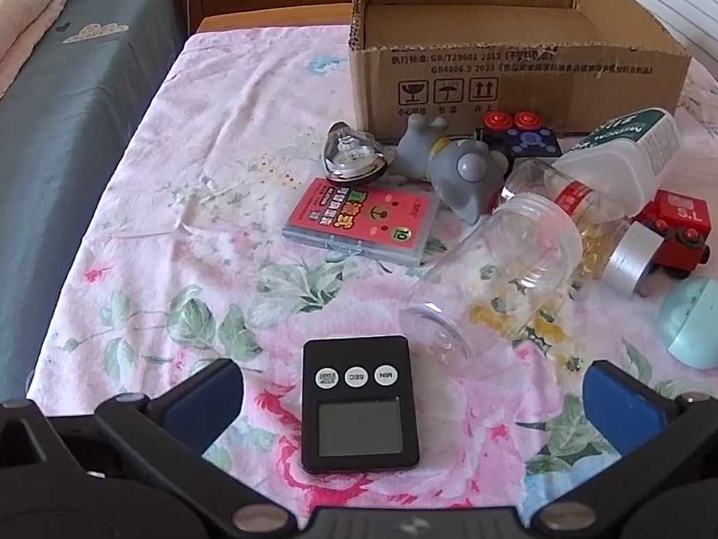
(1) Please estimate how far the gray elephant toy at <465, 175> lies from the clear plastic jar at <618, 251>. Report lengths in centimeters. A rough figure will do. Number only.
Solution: 10
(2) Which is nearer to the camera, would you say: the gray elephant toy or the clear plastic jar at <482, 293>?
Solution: clear plastic jar
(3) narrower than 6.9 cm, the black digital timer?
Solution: Yes.
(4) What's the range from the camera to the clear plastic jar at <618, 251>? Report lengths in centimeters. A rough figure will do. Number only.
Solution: 26
